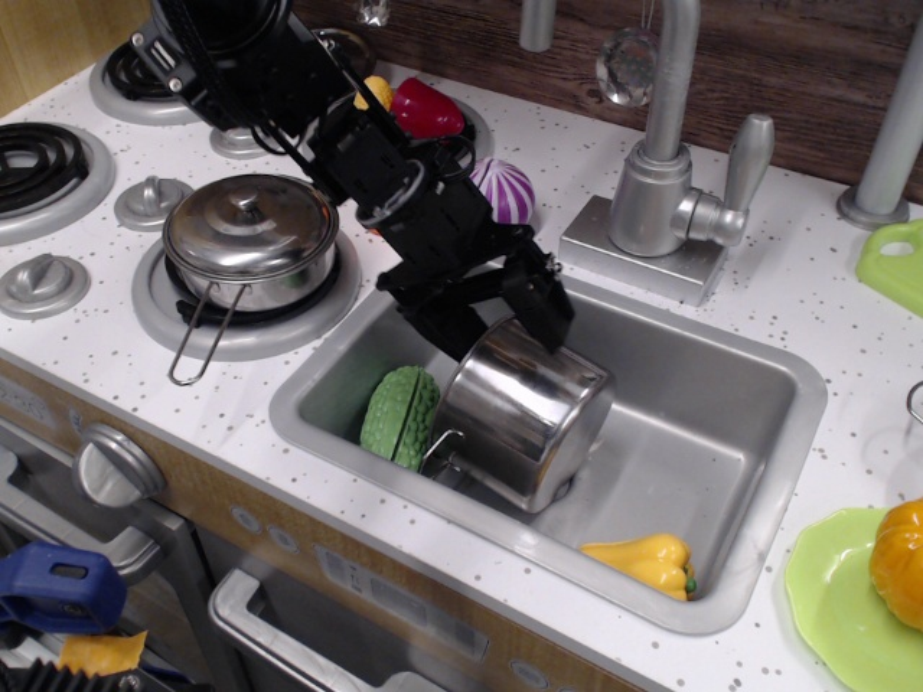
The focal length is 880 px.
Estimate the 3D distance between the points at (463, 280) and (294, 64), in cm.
15.1
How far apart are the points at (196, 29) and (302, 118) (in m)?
0.08
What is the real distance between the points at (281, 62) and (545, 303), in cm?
16.5
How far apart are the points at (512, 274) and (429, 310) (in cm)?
5.9
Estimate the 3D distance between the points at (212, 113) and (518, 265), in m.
0.15
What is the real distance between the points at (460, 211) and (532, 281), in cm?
4.9
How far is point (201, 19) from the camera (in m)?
0.28
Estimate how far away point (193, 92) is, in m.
0.30
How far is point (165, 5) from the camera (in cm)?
27.6
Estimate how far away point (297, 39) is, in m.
0.31
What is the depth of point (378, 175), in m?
0.39
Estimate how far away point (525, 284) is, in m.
0.40
